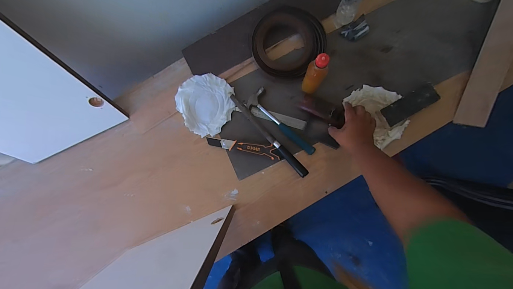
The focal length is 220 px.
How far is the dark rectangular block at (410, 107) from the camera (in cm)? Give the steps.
Opposite edges: (385, 119), (435, 89)
Physical size across the view ~ 16.5 cm
Apparent size = sqrt((435 - 385)**2 + (119 - 89)**2) = 58 px
Distance from the camera = focal length * physical size / apparent size = 220 * 16.5 / 58 = 62.6 cm
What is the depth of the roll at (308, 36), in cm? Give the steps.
Opposite edges: (251, 42), (326, 42)
Physical size across the view ~ 22.4 cm
Apparent size = 326 - 251 = 75 px
Distance from the camera = focal length * physical size / apparent size = 220 * 22.4 / 75 = 65.7 cm
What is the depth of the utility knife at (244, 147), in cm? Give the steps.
Opposite edges: (205, 138), (280, 154)
Physical size across the view ~ 22.6 cm
Apparent size = sqrt((280 - 205)**2 + (154 - 138)**2) = 77 px
Distance from the camera = focal length * physical size / apparent size = 220 * 22.6 / 77 = 64.6 cm
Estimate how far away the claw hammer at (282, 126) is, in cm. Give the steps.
Opposite edges: (256, 91), (310, 154)
Physical size across the view ~ 24.6 cm
Apparent size = sqrt((310 - 256)**2 + (154 - 91)**2) = 83 px
Distance from the camera = focal length * physical size / apparent size = 220 * 24.6 / 83 = 65.2 cm
